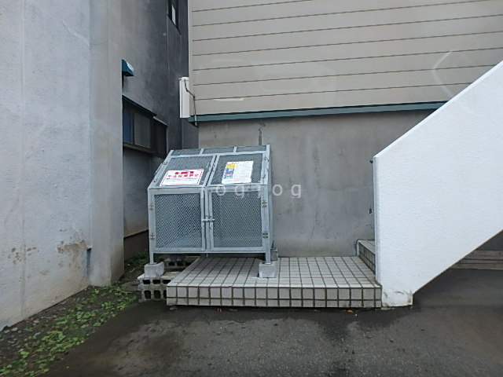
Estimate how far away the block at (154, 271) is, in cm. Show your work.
Opposite edges: (143, 270), (164, 270)
Actual size ≈ 22.8 cm
Apparent size = 164 − 143 = 21 px
Focal length ≈ 310 px
Distance = focal length × actual size ÷ apparent size = 310 × 22.8 ÷ 21 = 336.6 cm
